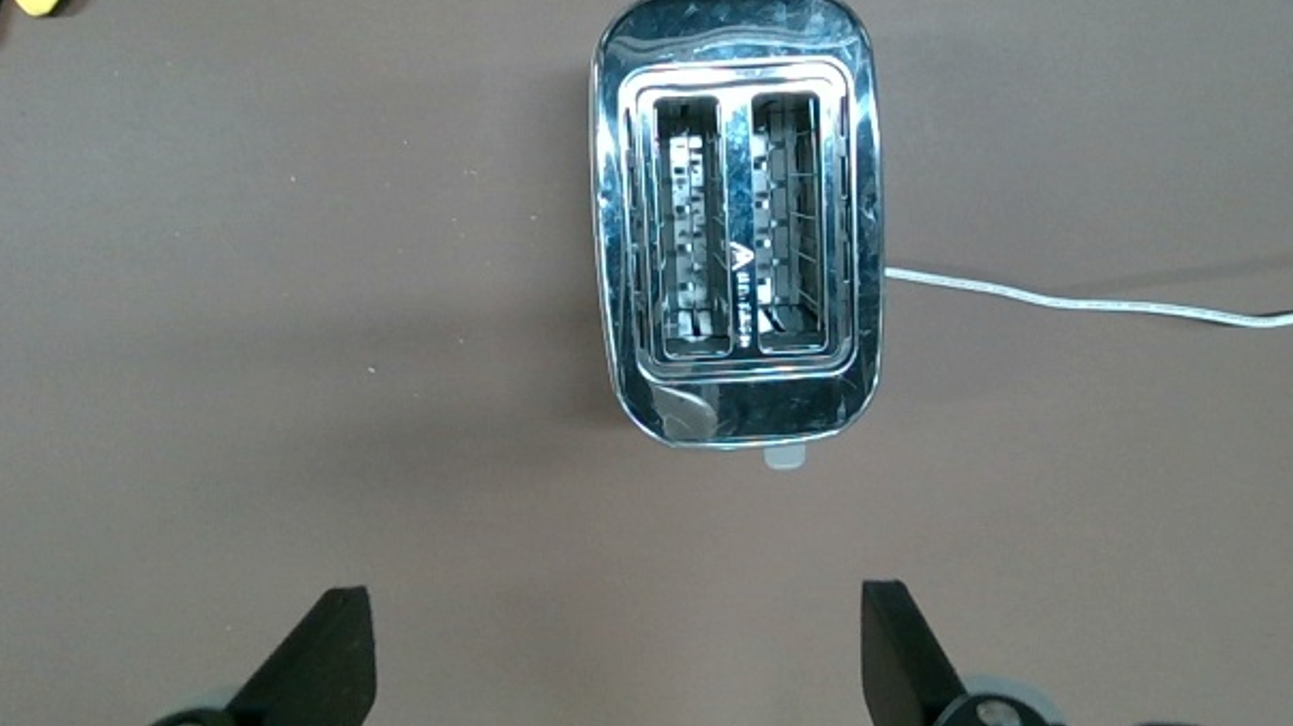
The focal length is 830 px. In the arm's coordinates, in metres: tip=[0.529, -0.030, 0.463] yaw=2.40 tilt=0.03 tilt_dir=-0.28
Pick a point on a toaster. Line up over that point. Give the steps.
Toaster: at (737, 240)
Going straight down, the gripper lands at: (660, 339)
Error right in the image: about 0.042 m
Error up in the image: about 0.052 m
Image right, in the arm's axes = (cos(yaw), sin(yaw)) = (cos(2.40), sin(2.40)) = (-0.737, 0.675)
Image up, in the arm's axes = (-sin(yaw), cos(yaw)) = (-0.675, -0.737)
Move = error right * image right + error up * image up = 0.042 * (-0.737, 0.675) + 0.052 * (-0.675, -0.737) = (-0.066, -0.010) m
New position = tip + move = (0.529, -0.030) + (-0.066, -0.010) = (0.463, -0.040) m
Distance to move = sqrt((-0.066)^2 + (-0.010)^2) = 0.067 m
Already lined up (within 0.02 m)? 0.067 >= 0.02, so no
